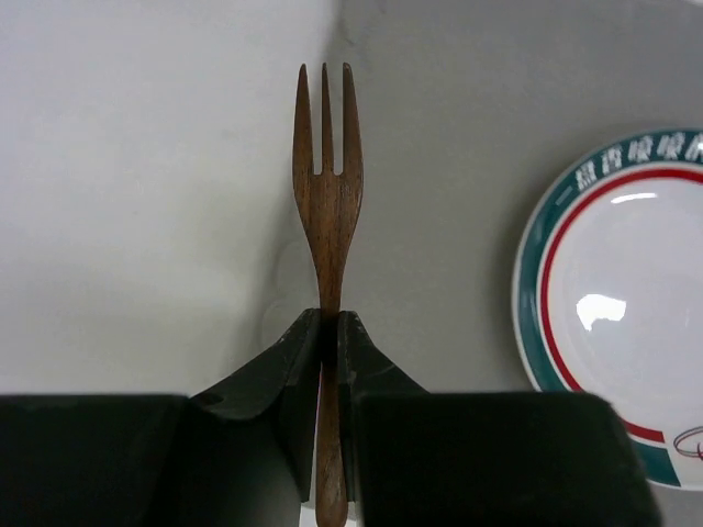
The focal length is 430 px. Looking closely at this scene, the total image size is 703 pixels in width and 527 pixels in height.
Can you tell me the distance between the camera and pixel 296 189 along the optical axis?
0.146m

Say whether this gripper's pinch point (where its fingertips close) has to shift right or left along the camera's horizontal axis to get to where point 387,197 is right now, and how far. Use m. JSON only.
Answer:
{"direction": "right", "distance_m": 0.025}

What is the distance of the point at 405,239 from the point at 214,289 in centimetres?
11.9

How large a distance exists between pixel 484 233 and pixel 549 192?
0.135ft

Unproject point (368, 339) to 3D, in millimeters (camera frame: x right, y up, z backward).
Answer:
(4, -18, -110)

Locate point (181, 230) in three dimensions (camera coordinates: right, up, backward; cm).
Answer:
(-10.6, 2.4, -26.2)

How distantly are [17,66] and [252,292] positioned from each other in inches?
8.23

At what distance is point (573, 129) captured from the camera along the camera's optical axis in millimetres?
258

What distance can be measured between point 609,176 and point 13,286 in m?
0.361

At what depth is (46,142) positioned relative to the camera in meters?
0.267

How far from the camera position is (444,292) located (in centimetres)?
25.2

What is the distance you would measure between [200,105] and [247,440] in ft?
0.869

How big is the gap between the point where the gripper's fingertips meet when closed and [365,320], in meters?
0.101

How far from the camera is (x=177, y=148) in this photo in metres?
0.265

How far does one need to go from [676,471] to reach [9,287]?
1.312ft

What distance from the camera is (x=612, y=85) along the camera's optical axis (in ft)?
0.853

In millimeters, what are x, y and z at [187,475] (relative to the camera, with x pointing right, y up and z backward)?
(-14, -17, -36)

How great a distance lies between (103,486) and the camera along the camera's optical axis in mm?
30

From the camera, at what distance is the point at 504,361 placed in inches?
9.86

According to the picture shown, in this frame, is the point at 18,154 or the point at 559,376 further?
the point at 18,154

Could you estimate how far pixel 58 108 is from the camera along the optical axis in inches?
10.56

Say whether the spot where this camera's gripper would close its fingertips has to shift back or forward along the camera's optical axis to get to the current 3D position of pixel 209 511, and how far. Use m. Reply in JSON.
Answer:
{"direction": "back", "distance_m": 0.108}

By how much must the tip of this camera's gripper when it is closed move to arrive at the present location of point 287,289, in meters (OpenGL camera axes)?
(-0.032, 0.005, -0.094)
